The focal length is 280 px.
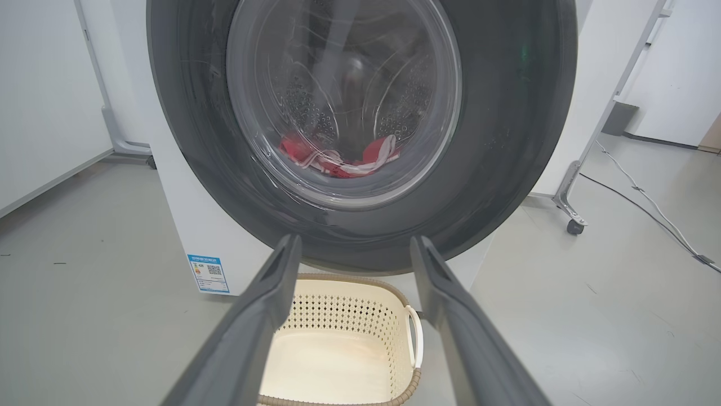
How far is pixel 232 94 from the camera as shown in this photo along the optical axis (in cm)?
38.2

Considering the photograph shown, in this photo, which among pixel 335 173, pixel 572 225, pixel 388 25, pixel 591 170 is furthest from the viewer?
pixel 591 170

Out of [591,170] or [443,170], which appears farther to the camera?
[591,170]

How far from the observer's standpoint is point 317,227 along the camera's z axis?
0.403 metres

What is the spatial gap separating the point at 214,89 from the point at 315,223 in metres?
0.228

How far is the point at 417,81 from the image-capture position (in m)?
0.385

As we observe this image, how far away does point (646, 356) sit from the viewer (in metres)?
0.586

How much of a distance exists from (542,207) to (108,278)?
143.4 centimetres

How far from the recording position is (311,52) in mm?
389

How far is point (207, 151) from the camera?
1.284 feet

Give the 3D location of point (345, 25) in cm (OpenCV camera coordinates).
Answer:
(-1.7, -23.2, 36.4)

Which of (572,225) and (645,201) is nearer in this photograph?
(572,225)

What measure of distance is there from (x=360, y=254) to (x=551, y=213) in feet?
3.440

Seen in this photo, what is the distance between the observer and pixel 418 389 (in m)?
0.488

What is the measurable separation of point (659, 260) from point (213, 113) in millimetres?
1363

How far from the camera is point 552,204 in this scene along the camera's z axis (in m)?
1.159

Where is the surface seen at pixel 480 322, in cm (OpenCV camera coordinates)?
(3.0, 3.0, 6.8)

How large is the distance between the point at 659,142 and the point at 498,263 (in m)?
2.956

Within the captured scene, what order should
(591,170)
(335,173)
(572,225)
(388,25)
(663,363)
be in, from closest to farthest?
(388,25) < (335,173) < (663,363) < (572,225) < (591,170)

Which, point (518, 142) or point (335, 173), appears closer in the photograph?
point (518, 142)

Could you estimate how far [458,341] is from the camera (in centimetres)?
6.6

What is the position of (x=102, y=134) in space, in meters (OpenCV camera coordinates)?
(-0.867, -0.226, 0.913)

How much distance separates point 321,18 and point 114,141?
100.7 cm
